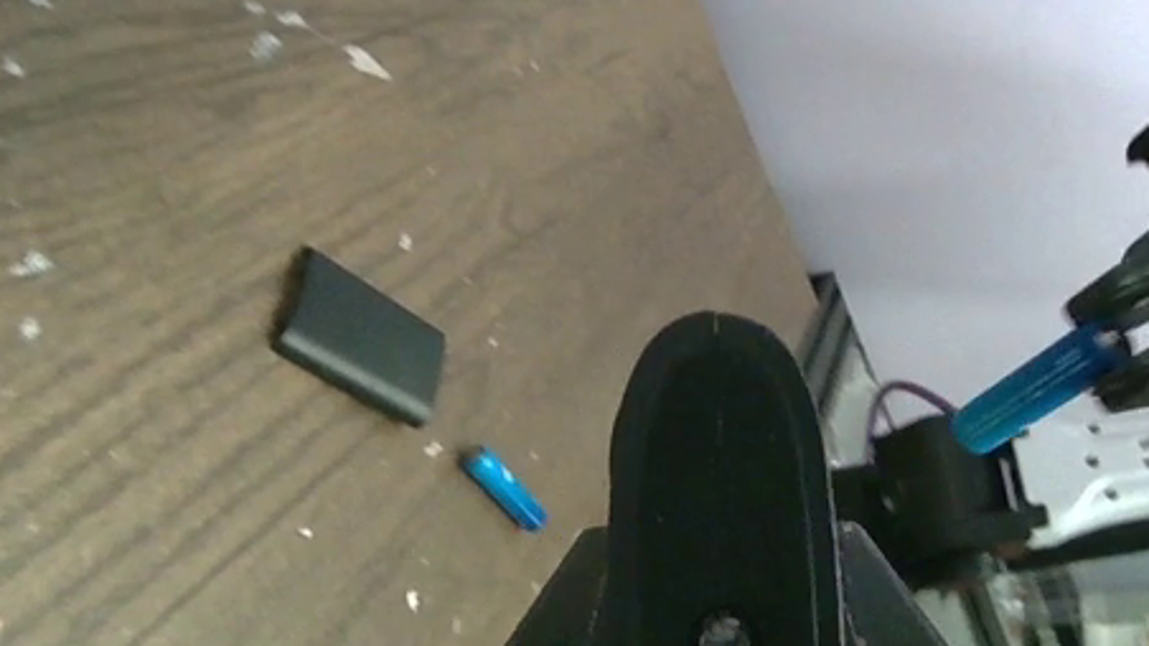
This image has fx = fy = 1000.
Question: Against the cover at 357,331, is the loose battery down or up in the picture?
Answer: down

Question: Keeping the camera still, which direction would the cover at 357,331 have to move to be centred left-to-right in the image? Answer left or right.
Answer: right

